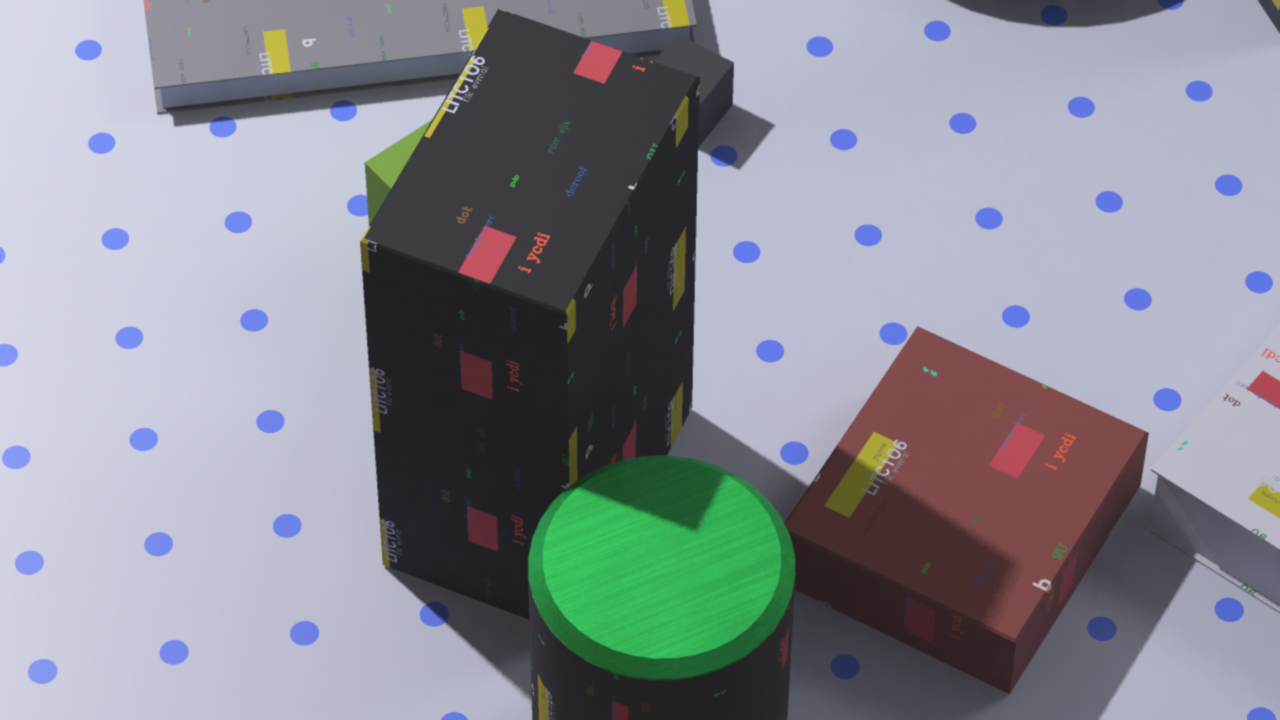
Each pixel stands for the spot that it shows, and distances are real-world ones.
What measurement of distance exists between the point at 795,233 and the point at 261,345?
0.570 feet

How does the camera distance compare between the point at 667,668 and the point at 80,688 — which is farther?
the point at 80,688

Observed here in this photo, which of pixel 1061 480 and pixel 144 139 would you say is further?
pixel 144 139

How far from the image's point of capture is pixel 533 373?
1345 mm

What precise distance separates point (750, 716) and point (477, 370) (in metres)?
0.12

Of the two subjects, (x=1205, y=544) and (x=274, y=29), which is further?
(x=274, y=29)

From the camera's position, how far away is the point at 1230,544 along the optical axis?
145.0cm

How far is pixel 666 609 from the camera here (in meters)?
1.32

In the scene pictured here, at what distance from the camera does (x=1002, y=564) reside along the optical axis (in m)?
1.43

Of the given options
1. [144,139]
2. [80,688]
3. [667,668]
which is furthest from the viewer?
[144,139]

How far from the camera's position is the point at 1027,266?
1.53 m

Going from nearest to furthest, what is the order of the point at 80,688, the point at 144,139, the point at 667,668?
the point at 667,668 < the point at 80,688 < the point at 144,139

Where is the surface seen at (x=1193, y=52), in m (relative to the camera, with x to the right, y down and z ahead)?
(0.181, -0.101, 1.582)

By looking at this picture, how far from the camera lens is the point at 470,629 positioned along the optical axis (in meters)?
1.45

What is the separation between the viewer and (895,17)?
1.59 m

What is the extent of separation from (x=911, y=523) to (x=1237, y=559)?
3.98 inches

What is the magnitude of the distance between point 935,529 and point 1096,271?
0.14m

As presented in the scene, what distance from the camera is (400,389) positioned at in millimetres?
1381

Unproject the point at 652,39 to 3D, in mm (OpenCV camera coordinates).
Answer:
(4, -105, 1575)

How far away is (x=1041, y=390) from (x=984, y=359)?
0.02m

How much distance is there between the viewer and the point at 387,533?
1.45 m

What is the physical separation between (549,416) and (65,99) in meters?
0.28

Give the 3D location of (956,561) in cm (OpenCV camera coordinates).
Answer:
(9.4, 6.0, 142.9)
